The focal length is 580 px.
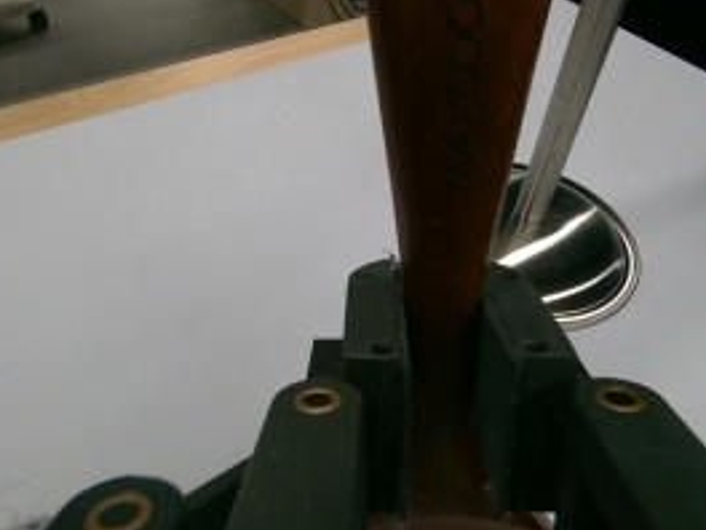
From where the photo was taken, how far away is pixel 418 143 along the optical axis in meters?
0.072

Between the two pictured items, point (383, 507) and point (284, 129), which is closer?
point (383, 507)

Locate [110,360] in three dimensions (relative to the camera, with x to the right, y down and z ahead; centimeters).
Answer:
(-12.0, 4.7, 29.0)

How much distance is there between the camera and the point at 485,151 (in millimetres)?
71

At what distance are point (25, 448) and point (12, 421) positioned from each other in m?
0.017

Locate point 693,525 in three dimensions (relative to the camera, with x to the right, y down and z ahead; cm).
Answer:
(3.0, 2.3, 4.9)

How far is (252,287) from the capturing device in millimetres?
326

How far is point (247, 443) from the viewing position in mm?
264

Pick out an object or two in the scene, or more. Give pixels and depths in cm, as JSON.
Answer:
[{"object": "wooden spoon", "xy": [453, 116], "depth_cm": 6.8}]

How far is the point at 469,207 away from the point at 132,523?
2.10 inches

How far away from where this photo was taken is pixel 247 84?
0.471 metres

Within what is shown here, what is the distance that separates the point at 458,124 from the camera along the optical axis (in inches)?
2.72

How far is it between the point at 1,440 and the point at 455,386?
0.244 m

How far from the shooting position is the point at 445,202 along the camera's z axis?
77 millimetres

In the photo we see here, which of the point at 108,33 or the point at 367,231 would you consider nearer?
the point at 367,231

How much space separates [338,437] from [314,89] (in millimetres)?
437

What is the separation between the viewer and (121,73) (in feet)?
5.394

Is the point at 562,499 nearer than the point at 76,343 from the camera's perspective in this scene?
Yes
